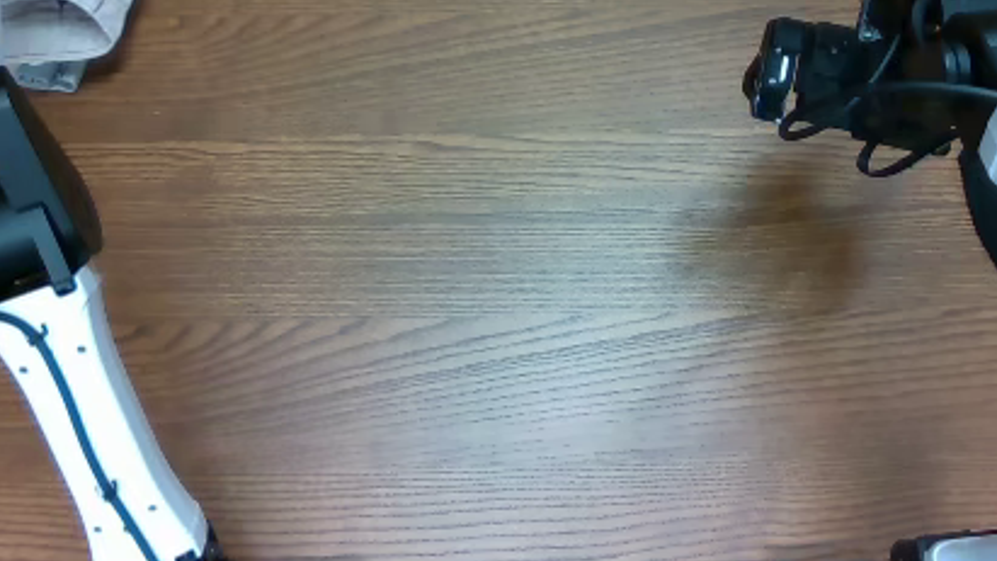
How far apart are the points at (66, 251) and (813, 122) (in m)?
0.459
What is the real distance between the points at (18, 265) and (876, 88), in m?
0.515
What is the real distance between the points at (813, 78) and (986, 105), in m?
0.176
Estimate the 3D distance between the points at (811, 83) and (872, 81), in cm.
4.2
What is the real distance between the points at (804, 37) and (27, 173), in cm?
48.0
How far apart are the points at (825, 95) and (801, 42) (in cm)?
4.2
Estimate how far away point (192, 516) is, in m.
0.701
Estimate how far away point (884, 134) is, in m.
0.719
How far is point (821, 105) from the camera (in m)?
0.708
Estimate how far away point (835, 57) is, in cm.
71.1
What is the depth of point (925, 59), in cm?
56.8
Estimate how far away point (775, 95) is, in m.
0.729
